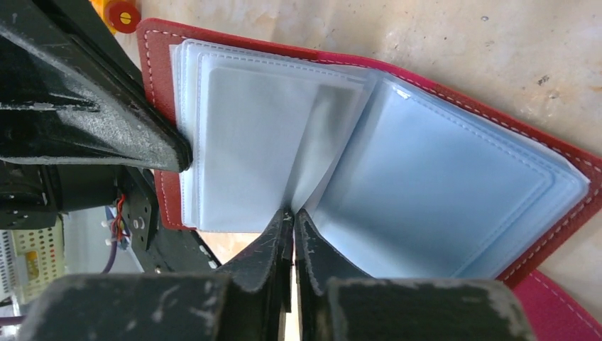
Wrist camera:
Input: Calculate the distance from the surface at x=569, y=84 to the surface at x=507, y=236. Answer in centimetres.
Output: 5.0 cm
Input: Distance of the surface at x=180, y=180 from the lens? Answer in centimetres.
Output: 13.2 cm
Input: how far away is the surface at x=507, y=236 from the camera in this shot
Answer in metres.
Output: 0.098 m
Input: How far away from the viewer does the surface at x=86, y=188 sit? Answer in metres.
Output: 0.323 m
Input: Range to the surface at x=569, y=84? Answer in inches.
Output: 3.6 in
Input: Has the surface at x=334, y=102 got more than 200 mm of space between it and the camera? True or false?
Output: false
